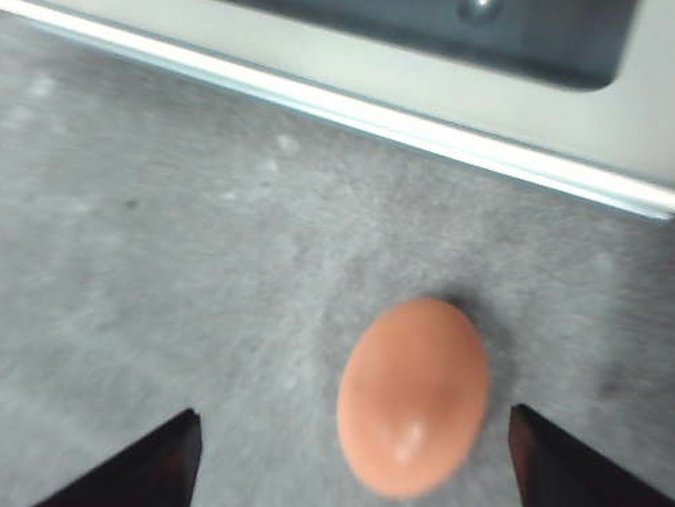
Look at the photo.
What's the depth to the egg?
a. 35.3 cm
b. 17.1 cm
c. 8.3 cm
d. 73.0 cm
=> b. 17.1 cm
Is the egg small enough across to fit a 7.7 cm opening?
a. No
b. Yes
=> b. Yes
